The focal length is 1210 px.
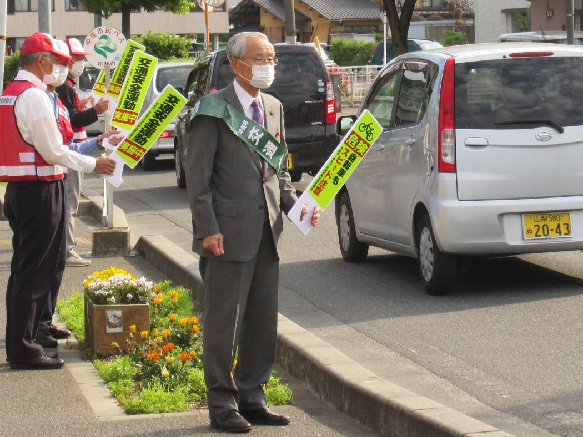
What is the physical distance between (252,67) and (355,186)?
4.57 m

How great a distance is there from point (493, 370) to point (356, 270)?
3.56 metres

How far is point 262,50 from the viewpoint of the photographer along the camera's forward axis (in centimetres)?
560

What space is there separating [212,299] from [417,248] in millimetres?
3490

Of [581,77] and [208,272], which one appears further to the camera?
[581,77]

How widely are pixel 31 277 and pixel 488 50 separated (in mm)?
3687

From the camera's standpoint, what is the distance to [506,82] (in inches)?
332

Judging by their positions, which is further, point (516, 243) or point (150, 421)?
point (516, 243)

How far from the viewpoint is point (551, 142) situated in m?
8.30

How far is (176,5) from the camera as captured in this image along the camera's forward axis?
1733 inches

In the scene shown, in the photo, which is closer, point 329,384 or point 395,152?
point 329,384

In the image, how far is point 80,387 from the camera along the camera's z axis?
6.61m

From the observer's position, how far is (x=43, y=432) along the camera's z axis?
18.8 ft

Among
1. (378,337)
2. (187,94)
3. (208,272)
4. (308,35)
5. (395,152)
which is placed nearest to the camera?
(208,272)

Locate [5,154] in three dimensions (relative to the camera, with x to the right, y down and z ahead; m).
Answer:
(-1.59, -0.36, 6.85)

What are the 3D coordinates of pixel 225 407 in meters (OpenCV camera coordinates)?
(-0.30, 0.86, 5.66)

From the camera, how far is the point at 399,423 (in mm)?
5420

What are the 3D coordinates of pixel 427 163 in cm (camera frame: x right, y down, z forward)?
(96, -39, 854)

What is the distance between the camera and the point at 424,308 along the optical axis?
27.4ft

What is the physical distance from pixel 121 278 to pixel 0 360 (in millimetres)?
835

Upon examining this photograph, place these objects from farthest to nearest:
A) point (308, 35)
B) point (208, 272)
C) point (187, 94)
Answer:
point (308, 35)
point (187, 94)
point (208, 272)

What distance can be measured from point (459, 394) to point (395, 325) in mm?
1748

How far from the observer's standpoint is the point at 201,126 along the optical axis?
558cm
